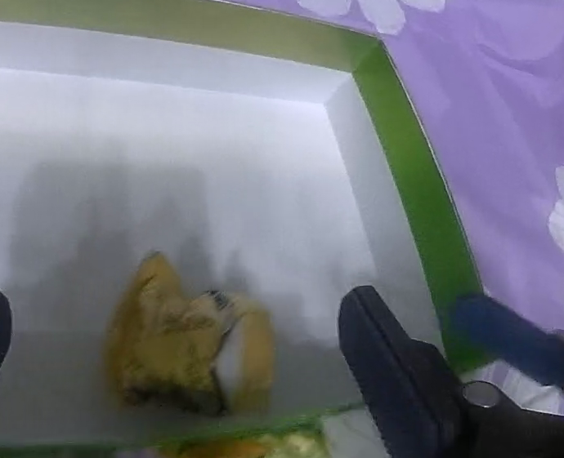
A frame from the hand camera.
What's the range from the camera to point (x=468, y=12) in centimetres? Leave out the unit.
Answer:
49.5
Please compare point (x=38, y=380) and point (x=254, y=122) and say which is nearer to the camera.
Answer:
point (x=38, y=380)
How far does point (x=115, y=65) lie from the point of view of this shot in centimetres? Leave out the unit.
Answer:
25.5
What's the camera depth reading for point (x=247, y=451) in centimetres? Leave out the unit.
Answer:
19.8
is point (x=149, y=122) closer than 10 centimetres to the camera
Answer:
no
